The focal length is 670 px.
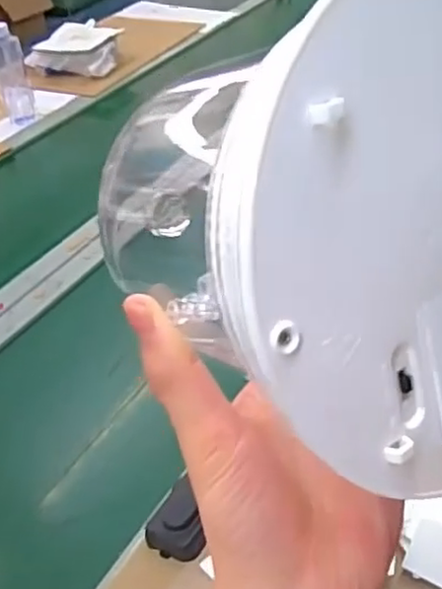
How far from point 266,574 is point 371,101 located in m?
0.166

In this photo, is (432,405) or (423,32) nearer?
(423,32)

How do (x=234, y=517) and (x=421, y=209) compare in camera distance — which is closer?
(x=421, y=209)

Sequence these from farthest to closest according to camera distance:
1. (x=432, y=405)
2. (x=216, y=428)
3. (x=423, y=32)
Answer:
1. (x=216, y=428)
2. (x=432, y=405)
3. (x=423, y=32)

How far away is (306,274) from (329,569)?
127mm

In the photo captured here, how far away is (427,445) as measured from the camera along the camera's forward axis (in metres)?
0.189

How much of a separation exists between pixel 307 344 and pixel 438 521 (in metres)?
0.438

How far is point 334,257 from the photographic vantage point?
6.32 inches

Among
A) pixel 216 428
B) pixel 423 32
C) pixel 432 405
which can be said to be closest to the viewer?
pixel 423 32

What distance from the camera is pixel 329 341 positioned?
0.534ft

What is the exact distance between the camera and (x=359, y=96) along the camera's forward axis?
15.6cm

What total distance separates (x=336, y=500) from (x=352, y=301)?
0.101m

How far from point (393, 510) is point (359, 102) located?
0.154 m

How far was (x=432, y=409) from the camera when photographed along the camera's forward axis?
0.188m

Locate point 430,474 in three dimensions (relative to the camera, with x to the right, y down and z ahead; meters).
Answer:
(0.062, 0.053, 0.191)

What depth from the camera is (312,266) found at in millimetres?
158

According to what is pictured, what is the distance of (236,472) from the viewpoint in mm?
236

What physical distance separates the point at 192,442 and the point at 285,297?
0.338ft

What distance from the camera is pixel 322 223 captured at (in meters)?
0.157

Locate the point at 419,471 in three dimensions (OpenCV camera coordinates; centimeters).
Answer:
(5.8, 5.1, 18.8)

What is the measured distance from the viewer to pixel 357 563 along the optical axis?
0.232 metres

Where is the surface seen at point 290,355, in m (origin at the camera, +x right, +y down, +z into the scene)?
(0.017, 0.015, 0.158)
